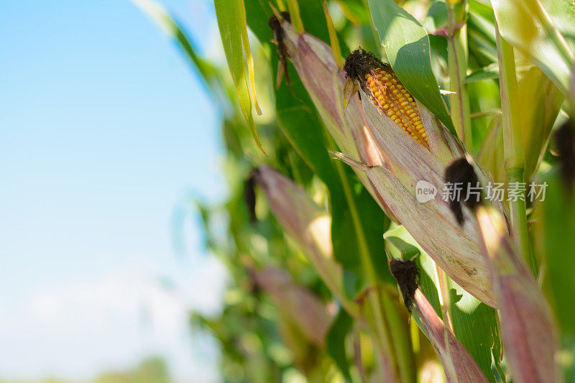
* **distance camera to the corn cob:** 44 cm.
